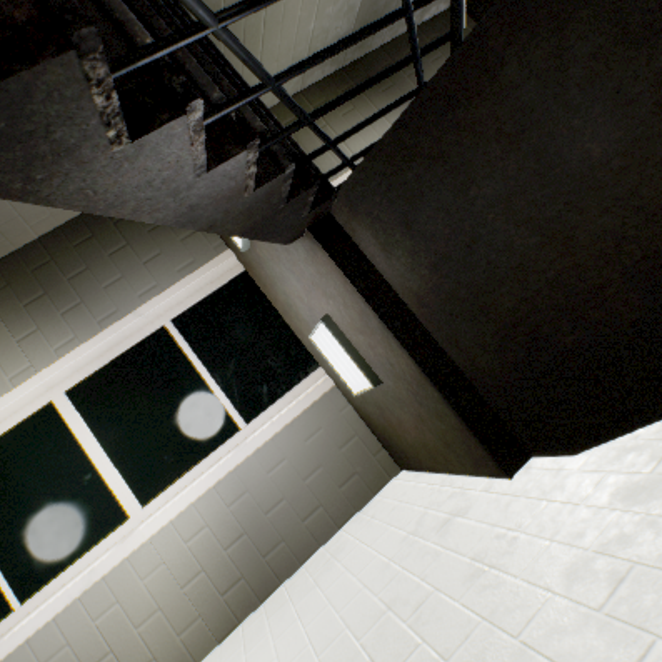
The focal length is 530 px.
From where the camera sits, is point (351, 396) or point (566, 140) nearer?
point (566, 140)

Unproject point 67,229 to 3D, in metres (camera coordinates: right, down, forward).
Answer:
(-2.00, -0.79, 3.96)

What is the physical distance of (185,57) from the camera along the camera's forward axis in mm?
1422

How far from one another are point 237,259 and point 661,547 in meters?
3.32

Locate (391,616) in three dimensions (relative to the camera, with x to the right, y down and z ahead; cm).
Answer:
(23, 109, 225)

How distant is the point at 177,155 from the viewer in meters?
1.22

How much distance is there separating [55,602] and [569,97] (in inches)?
153

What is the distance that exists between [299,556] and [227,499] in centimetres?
61

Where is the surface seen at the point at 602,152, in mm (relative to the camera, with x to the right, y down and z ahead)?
(906, -602, 1722)

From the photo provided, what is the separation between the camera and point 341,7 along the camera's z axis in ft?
12.7

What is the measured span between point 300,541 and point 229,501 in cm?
56

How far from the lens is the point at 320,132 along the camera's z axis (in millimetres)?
1779

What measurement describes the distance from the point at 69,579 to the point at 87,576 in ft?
0.78

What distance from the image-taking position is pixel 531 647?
1526mm

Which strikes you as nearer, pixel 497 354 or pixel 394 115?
pixel 497 354

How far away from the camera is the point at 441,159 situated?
2.04 m

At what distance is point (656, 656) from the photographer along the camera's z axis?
4.02 feet

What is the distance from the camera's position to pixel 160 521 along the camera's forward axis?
367 cm

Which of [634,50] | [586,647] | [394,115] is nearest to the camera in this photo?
[586,647]

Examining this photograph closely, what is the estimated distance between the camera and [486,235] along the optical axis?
2.08 m

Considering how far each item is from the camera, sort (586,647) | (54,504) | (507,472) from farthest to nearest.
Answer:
1. (54,504)
2. (507,472)
3. (586,647)

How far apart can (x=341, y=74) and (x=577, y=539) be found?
4291 mm
